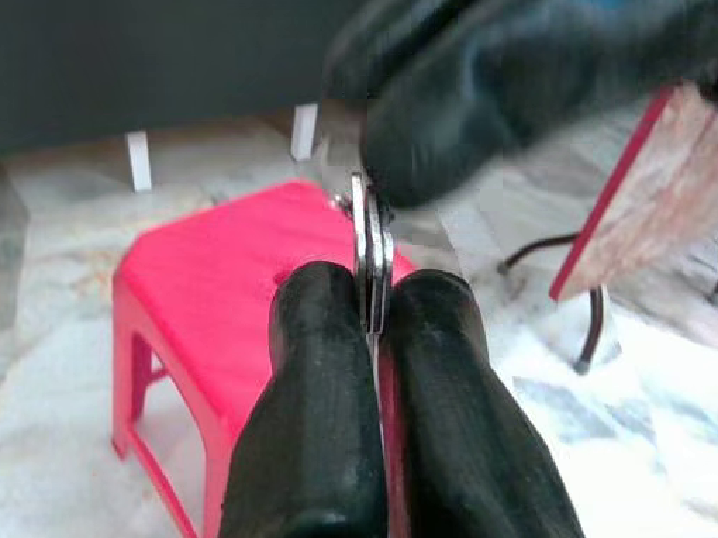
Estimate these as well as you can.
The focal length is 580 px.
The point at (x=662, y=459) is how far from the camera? around 40.6in
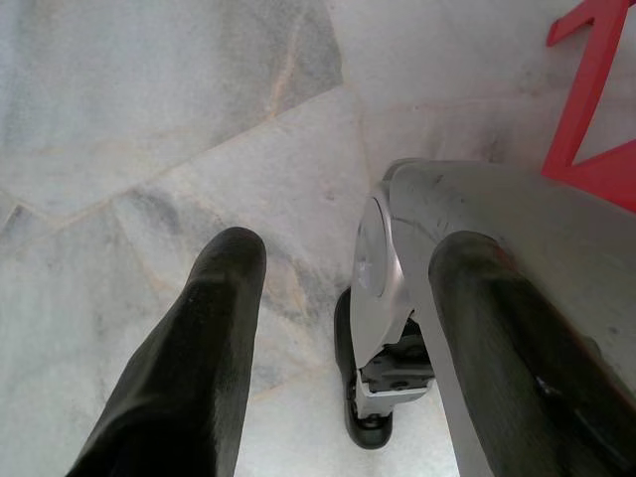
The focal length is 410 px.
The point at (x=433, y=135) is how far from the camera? around 21.8in
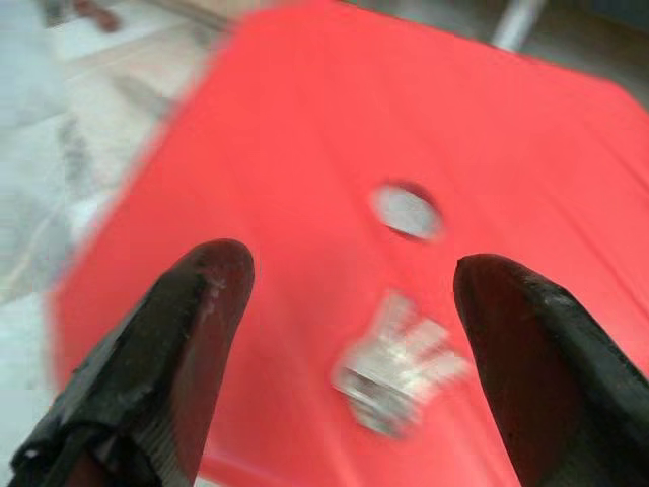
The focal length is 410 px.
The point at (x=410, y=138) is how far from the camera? around 8.0in
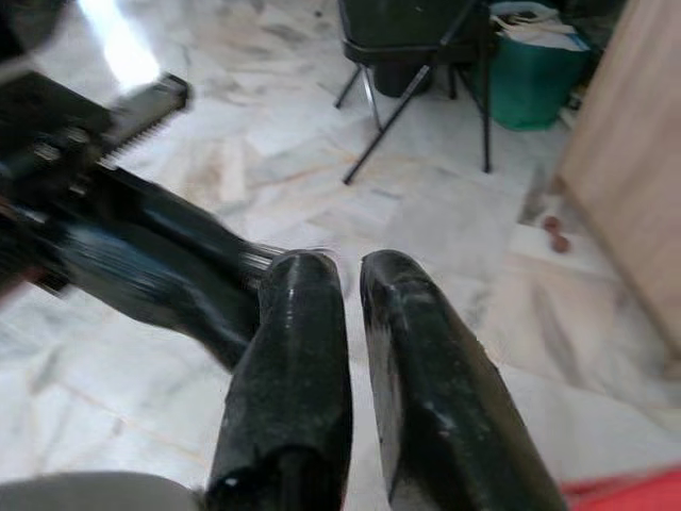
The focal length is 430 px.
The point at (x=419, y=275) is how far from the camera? around 3.2in
